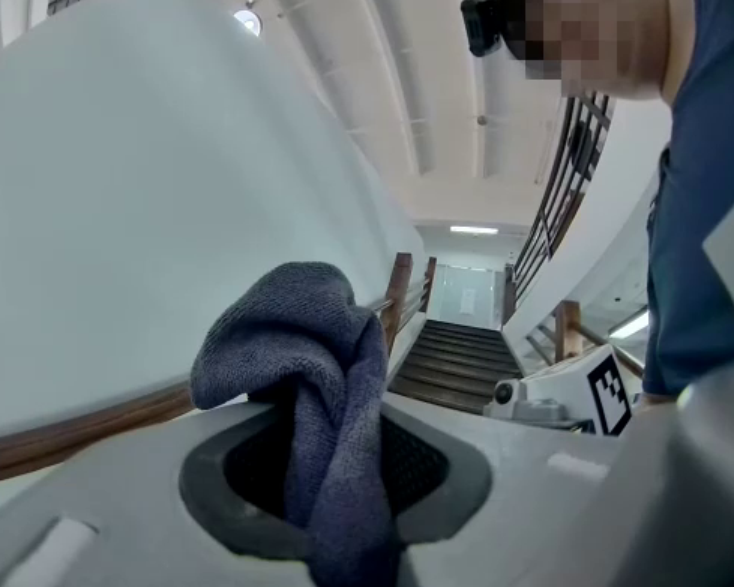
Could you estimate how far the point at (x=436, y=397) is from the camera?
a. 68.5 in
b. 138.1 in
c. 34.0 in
a.

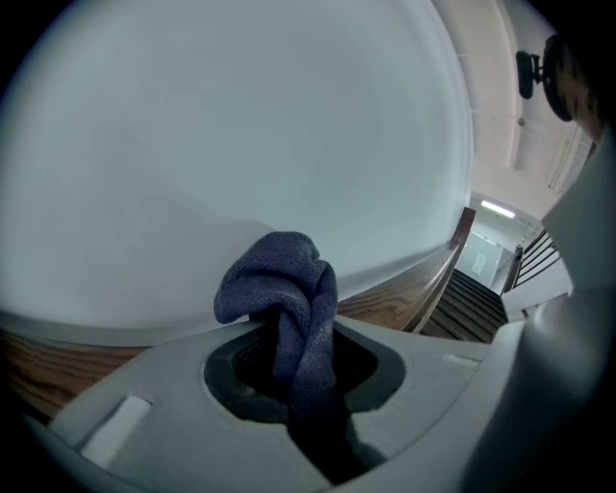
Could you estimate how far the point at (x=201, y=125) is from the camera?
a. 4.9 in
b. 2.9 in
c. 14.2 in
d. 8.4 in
b.

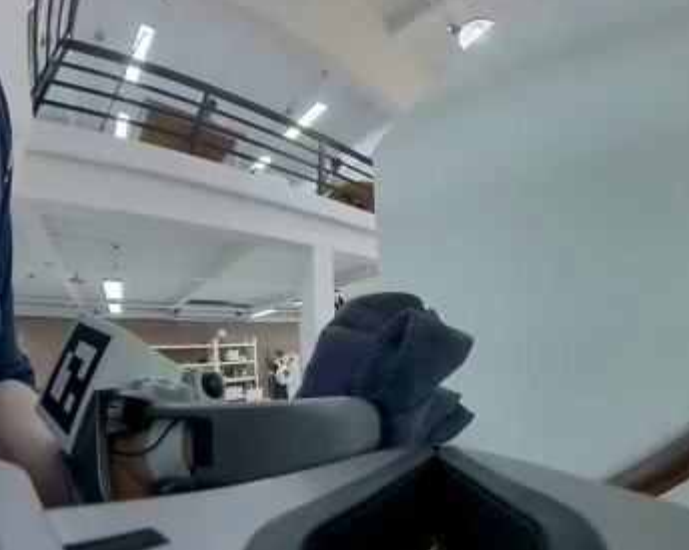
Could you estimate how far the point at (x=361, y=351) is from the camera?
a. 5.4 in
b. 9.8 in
a.

